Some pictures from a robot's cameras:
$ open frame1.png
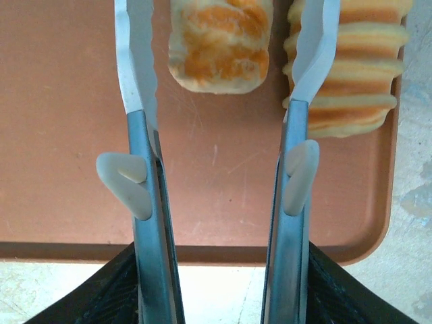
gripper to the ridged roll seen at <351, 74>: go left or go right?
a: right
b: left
a

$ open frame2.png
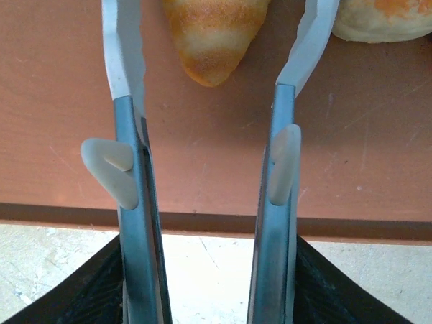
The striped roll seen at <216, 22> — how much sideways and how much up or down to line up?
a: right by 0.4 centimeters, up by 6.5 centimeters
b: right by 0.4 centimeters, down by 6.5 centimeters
a

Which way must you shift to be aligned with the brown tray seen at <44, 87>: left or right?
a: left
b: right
a

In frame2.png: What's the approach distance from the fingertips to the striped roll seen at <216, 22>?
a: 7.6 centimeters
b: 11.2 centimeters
a

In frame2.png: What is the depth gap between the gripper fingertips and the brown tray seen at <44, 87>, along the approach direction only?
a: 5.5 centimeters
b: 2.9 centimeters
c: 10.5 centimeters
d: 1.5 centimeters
c

